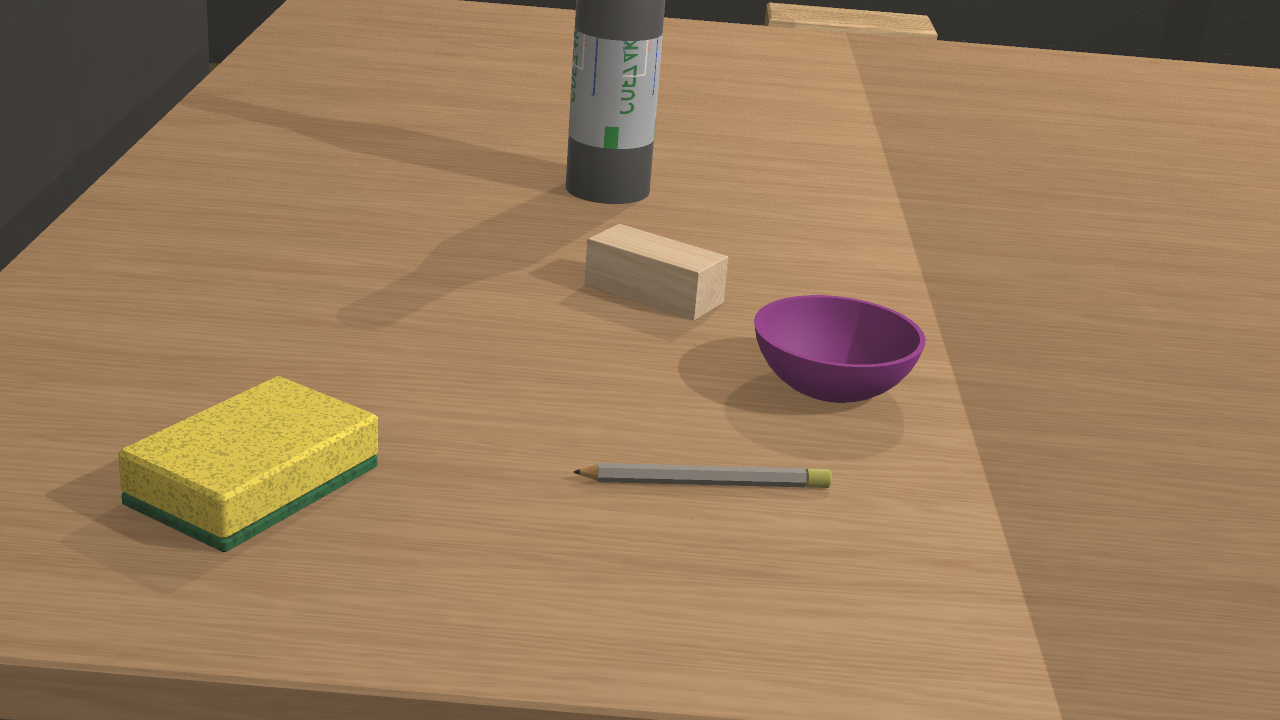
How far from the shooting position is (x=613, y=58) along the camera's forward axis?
107.2cm

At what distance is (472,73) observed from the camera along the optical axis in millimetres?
1385

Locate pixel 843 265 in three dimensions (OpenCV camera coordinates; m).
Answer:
(0.132, -0.061, 1.044)

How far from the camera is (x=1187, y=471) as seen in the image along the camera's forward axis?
0.821 meters

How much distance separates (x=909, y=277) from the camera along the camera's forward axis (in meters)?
1.034

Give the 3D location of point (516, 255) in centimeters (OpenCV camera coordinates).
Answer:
(-7.8, -6.6, 101.8)

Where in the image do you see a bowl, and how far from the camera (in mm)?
(837,342), 905 mm

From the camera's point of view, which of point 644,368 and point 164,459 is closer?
point 164,459

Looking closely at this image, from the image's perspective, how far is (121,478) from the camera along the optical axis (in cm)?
71.0

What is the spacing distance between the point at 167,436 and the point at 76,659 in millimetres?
131

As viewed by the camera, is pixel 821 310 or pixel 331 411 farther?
pixel 821 310

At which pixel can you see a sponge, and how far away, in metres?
(248,462), 0.703 metres

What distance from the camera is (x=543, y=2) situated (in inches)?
153.03

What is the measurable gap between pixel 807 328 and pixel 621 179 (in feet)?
0.836

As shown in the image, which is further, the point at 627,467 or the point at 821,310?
the point at 821,310

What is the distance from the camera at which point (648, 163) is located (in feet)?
3.679

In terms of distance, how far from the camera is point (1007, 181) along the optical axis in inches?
48.29

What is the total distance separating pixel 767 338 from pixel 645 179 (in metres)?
0.305
